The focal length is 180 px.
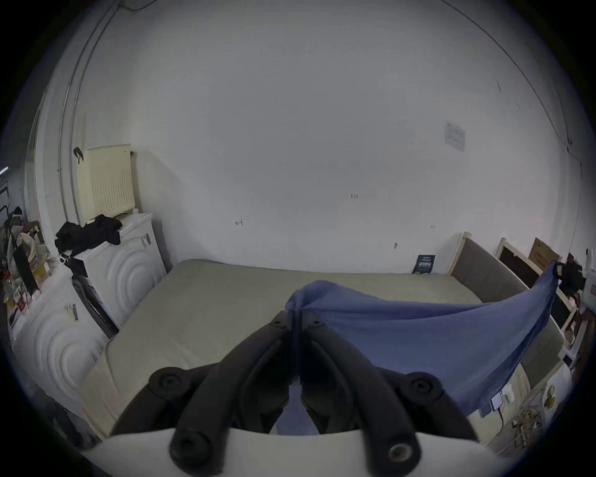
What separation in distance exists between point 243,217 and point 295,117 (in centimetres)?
61.4

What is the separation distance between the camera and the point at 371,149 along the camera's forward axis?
0.80 m

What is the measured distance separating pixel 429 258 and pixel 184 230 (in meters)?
1.74

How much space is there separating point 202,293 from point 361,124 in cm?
118.9

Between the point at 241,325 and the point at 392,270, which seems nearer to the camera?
the point at 241,325

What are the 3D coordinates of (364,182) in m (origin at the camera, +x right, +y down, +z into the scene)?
(0.358, -0.308, 0.874)

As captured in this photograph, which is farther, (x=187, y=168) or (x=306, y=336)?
(x=187, y=168)

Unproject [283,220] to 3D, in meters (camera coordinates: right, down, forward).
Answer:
(-0.081, -0.108, 0.978)

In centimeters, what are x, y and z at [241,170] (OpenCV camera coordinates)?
(-30.8, -36.9, 86.9)

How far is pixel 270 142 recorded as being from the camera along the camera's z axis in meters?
0.81

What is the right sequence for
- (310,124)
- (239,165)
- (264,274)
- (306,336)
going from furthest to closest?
(264,274), (239,165), (310,124), (306,336)

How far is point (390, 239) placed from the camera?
100.7 centimetres

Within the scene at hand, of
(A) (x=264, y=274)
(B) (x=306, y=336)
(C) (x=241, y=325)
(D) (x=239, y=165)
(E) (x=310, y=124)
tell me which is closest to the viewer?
(B) (x=306, y=336)

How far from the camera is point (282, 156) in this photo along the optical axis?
2.742 feet

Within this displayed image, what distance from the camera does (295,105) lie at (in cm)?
72.0

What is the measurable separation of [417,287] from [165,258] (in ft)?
5.92

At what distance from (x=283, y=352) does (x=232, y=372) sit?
0.04 metres

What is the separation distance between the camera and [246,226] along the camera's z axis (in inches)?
39.39

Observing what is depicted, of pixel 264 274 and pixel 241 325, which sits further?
pixel 264 274

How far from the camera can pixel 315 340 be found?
7.9 cm

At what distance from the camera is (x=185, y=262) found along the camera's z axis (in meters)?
1.00

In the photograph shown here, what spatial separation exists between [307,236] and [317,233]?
0.191 ft

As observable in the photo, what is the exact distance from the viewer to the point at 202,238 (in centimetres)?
104.3
